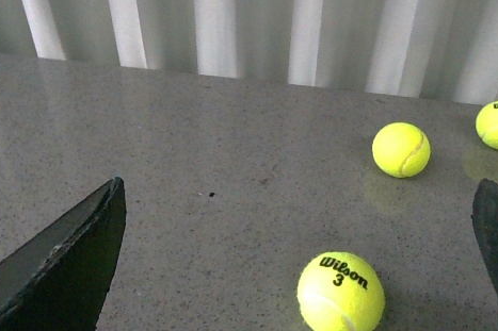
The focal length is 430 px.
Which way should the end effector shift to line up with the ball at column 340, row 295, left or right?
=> Right, no doubt.
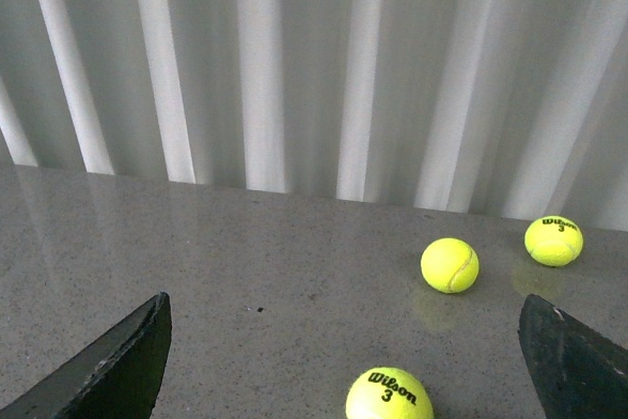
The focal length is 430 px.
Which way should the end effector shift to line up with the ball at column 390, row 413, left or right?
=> Right, no doubt.
